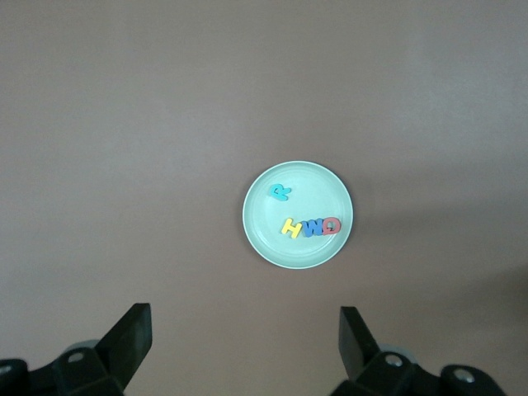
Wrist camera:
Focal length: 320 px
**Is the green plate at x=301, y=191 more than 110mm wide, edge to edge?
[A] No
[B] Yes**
B

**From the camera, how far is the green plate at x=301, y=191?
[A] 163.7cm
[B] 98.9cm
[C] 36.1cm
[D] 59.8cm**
D

